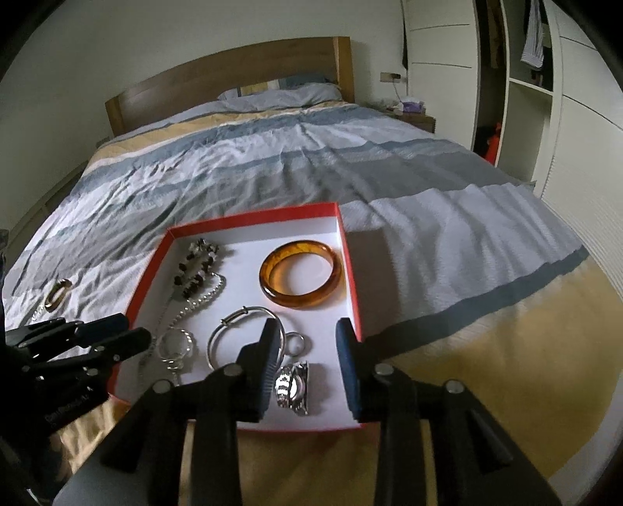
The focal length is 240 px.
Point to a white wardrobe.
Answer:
(565,117)

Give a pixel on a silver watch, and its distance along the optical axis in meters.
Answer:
(294,383), 0.149 meters

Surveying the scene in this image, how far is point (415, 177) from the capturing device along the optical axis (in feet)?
1.14

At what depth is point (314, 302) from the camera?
199 millimetres

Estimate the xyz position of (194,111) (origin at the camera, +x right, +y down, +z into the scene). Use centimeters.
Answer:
(-66.5, -88.4, 108.6)

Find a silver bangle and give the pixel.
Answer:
[212,343]

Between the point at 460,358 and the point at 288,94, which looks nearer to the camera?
the point at 460,358

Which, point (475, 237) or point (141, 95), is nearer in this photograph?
point (475, 237)

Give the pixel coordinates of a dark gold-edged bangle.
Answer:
[57, 295]

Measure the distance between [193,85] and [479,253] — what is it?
180.1 centimetres

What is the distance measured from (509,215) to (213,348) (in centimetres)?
40.5

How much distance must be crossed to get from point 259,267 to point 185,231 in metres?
0.11

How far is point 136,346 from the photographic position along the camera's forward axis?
0.13 meters

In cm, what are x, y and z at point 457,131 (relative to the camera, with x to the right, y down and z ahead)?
(93.2, -81.3, 110.8)

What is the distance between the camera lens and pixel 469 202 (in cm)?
28.1

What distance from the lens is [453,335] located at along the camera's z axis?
159 millimetres

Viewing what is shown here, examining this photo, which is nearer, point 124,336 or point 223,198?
point 124,336

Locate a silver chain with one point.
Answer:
[203,298]

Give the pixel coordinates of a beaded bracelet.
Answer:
(193, 253)

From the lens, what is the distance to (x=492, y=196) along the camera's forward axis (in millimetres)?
286

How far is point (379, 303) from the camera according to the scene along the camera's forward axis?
0.628ft

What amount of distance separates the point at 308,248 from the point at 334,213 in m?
0.05

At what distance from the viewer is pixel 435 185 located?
0.32 metres
